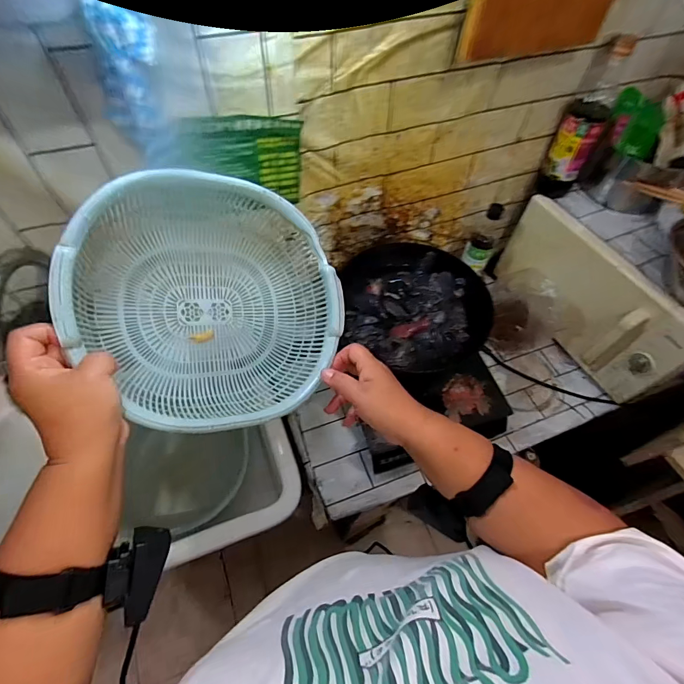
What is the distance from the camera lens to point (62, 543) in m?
0.276

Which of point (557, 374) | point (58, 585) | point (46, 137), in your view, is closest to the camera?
point (58, 585)

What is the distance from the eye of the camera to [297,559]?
1219 mm

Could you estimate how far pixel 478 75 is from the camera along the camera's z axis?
582 millimetres

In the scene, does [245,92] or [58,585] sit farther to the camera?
[245,92]

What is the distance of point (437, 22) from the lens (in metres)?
0.498

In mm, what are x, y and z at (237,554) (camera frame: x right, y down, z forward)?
(-335, 677, 1198)

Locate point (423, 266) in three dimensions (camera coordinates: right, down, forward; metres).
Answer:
(0.163, -0.152, 0.750)

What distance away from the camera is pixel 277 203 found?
44.5 centimetres

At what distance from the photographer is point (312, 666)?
272 millimetres

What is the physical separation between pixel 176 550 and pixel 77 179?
1.762 ft

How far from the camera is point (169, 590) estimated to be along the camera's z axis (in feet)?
3.798

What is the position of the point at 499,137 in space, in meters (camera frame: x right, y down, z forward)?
(0.293, -0.380, 0.698)

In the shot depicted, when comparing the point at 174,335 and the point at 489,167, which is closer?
the point at 174,335

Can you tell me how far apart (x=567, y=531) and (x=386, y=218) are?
593 mm

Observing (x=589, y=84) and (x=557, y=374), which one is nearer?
(x=589, y=84)

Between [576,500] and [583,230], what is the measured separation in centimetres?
58.8

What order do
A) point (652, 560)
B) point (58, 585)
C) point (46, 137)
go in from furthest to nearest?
point (46, 137) → point (652, 560) → point (58, 585)

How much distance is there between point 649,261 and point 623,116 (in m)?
0.266

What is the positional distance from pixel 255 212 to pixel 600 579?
513mm

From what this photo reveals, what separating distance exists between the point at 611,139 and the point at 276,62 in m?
0.643

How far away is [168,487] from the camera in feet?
2.456

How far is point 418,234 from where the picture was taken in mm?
810
